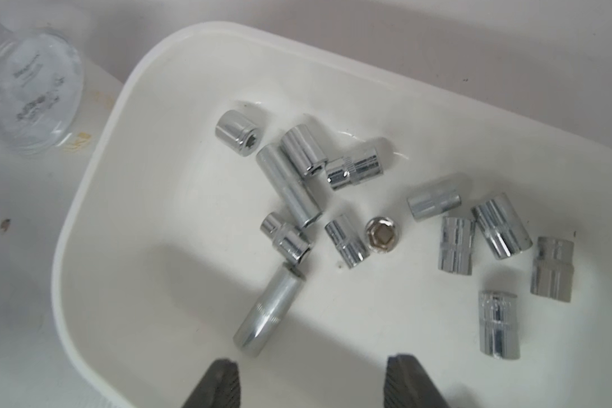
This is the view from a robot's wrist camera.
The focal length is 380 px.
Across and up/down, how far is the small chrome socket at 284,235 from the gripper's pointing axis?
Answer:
It's 0.002 metres to the left and 0.043 metres down.
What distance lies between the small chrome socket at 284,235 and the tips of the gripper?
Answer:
0.113 metres in a straight line.
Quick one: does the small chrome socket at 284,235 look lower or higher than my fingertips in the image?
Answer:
In the image, the small chrome socket at 284,235 appears higher than the fingertips.
